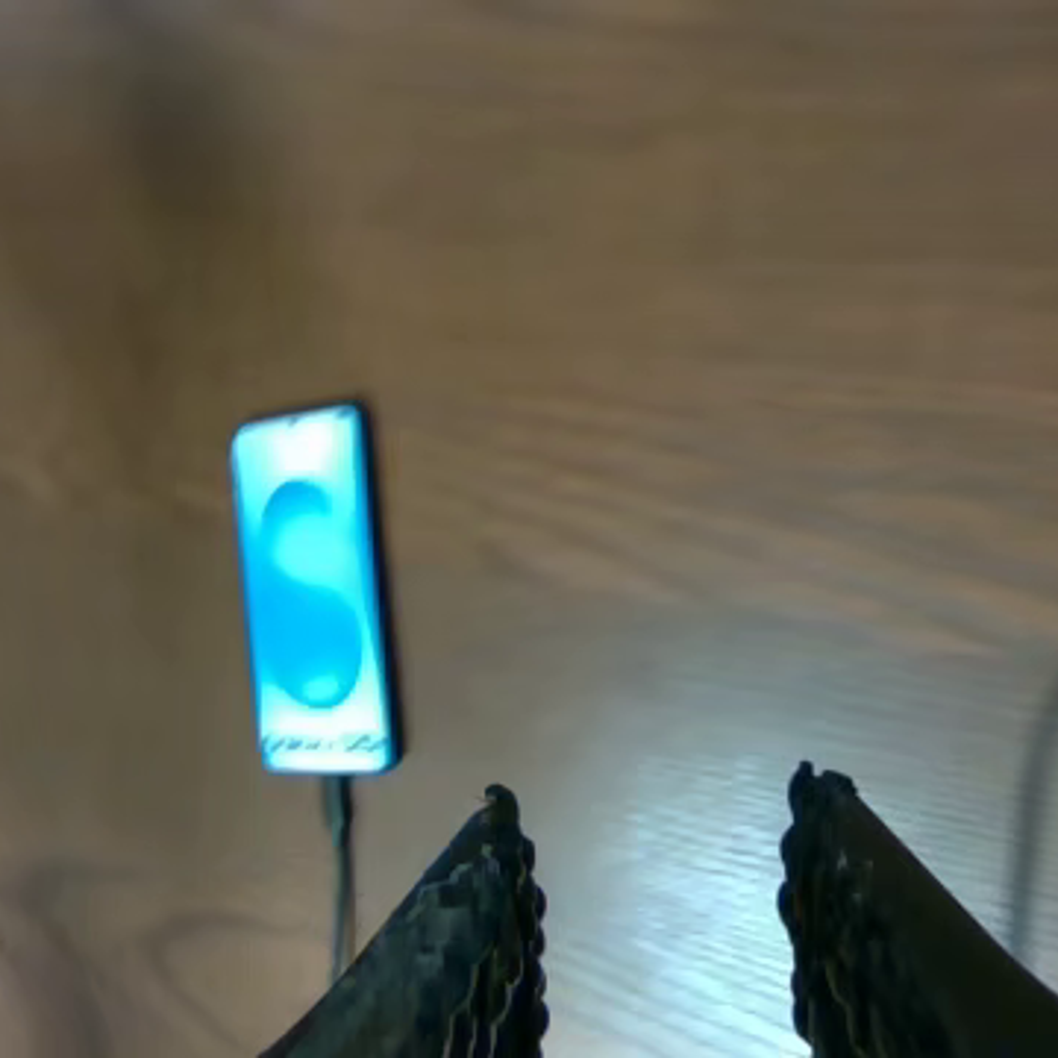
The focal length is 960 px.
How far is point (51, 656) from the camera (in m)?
0.493
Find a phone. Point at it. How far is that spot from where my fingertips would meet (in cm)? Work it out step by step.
Where the fingertips would meet: at (626, 874), depth ≈ 9.5 cm
Phone: at (301, 454), depth ≈ 41.4 cm
Ahead = object depth - fingertip depth = 41.4 - 9.5 = 31.9 cm
Right of the fingertips ≈ -14.2 cm
Down from the fingertips ≈ -6.5 cm
Total distance = sqrt(ahead^2 + right^2 + down^2) = sqrt(31.9^2 + (-14.2)^2 + (-6.5)^2) = 35.5 cm
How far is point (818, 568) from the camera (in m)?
0.336
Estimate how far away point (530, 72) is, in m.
0.373
